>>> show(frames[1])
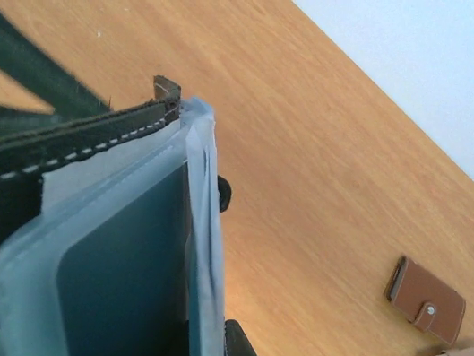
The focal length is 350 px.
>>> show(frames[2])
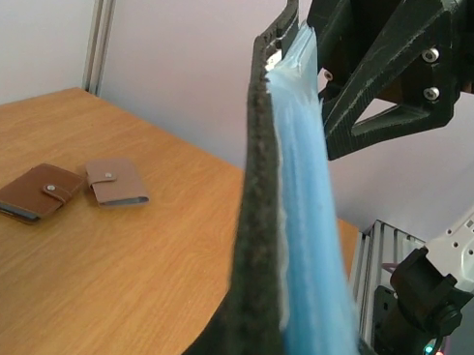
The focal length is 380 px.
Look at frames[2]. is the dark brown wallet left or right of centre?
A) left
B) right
A
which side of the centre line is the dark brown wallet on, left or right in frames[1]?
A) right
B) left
A
